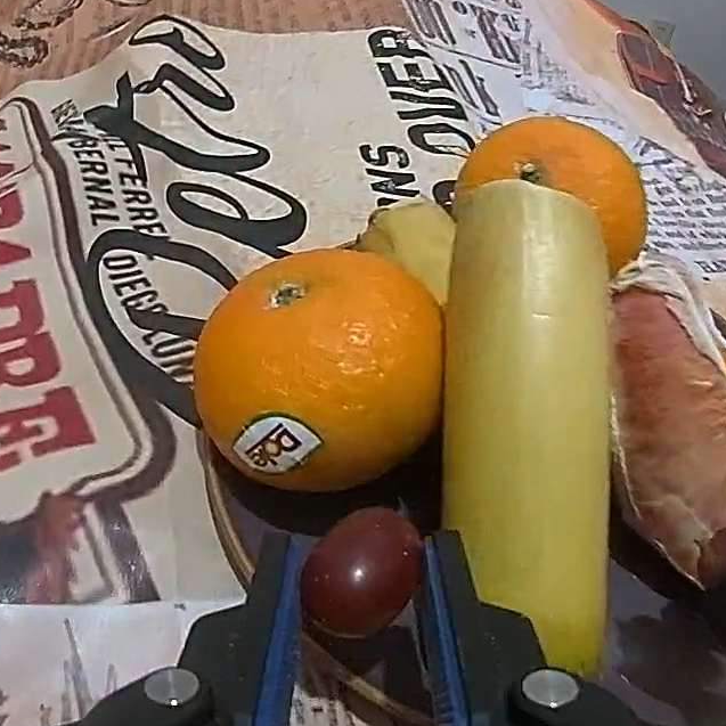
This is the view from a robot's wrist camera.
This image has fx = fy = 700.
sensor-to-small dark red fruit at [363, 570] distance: 0.12 m.
